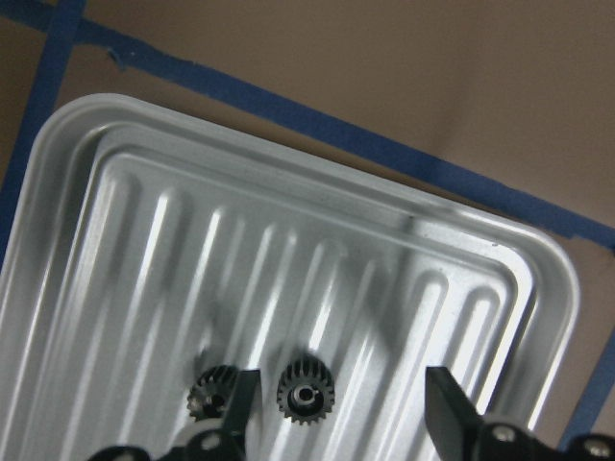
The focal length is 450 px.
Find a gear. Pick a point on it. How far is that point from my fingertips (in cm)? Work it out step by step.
Where the fingertips would meet: at (342, 392), depth ≈ 16.0 cm
Gear: at (306, 391), depth ≈ 16.6 cm
Ahead = object depth - fingertip depth = 16.6 - 16.0 = 0.6 cm
Right of the fingertips ≈ -1.3 cm
Down from the fingertips ≈ 0.2 cm
Distance = sqrt(ahead^2 + right^2 + down^2) = sqrt(0.6^2 + (-1.3)^2 + 0.2^2) = 1.4 cm
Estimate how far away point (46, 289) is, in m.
0.17
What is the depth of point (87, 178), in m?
0.16
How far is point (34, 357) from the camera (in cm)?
17.1
